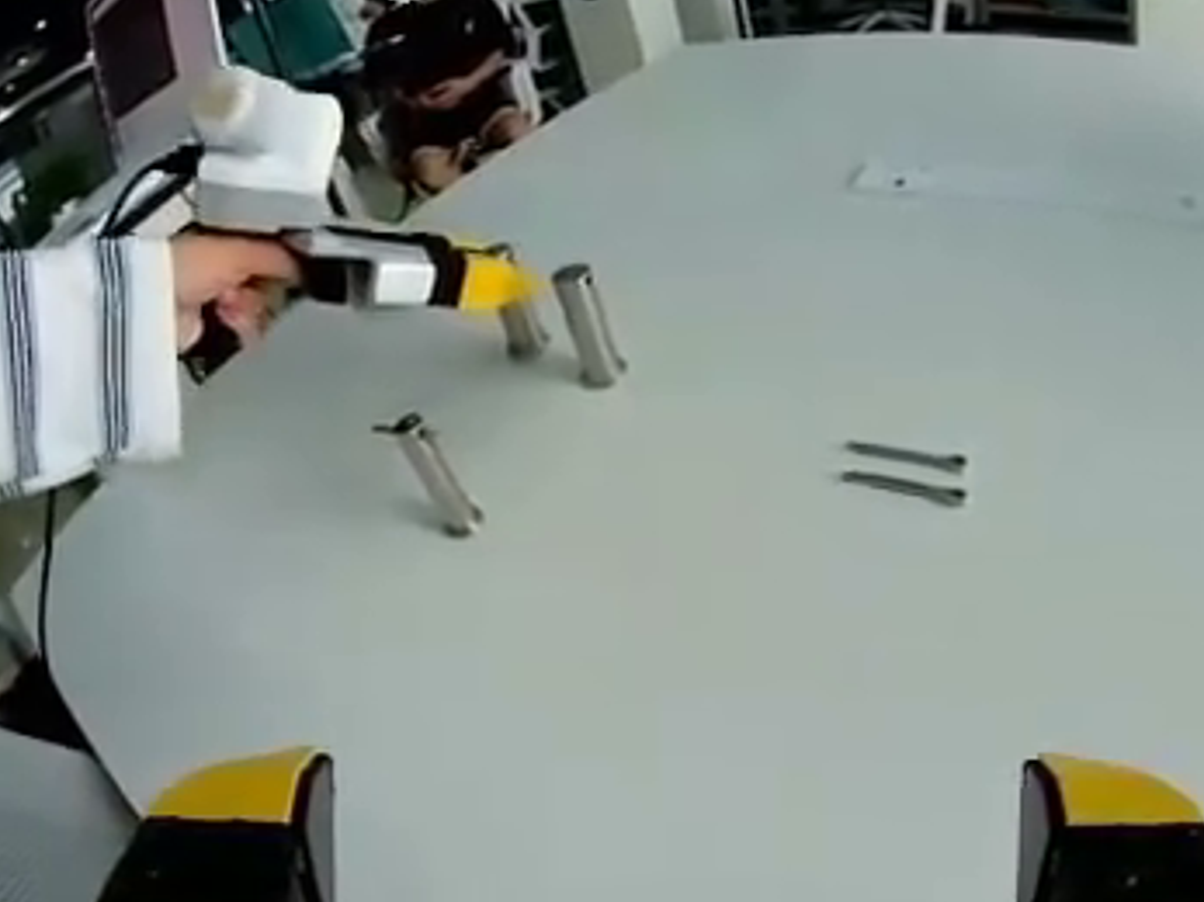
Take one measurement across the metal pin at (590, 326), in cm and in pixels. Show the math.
Real size ≈ 6.8 cm
Edges: (572, 263), (608, 387)
Apparent size = √((608 − 572)² + (387 − 263)²) = 129 px
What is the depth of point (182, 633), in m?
0.320
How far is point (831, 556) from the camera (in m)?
0.268
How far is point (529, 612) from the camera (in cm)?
28.3
